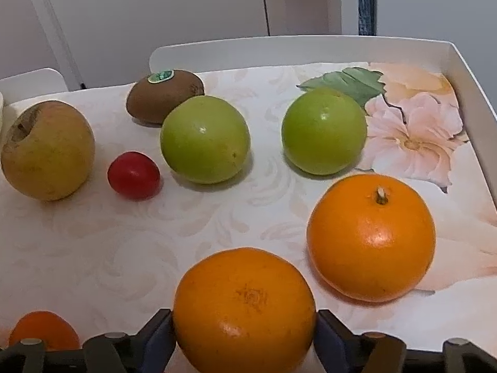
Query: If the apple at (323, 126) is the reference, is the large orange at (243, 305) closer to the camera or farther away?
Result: closer
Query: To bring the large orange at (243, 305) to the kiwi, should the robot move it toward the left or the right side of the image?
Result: left
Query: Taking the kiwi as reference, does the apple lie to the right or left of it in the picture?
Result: right
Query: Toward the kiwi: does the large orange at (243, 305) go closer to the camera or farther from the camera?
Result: farther
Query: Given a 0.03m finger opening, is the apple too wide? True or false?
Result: true
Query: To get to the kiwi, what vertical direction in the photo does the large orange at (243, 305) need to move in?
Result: up
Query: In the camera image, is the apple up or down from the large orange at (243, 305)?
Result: up
